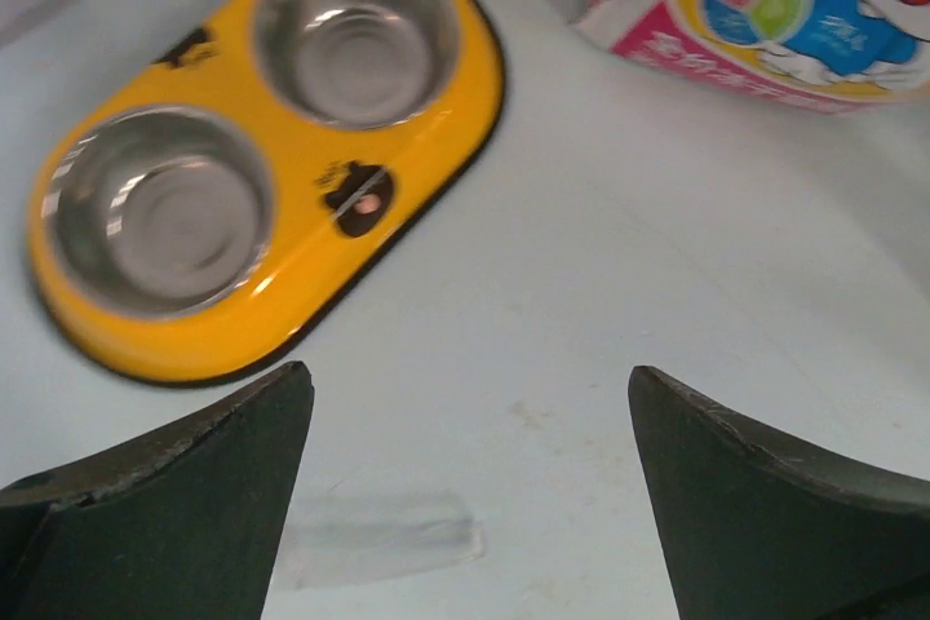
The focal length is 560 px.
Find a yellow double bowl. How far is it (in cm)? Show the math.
Pixel: (229, 190)
Edge pixels: (174, 49), (357, 275)
Span in pixels = sqrt((357 - 174)^2 + (275 - 49)^2) = 291 px
Physical span: about 18.8 cm
Depth = focal length * physical span / span in pixels = 560 * 18.8 / 291 = 36.2 cm
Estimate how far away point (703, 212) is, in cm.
41.8
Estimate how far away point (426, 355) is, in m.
0.38
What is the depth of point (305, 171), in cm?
35.2
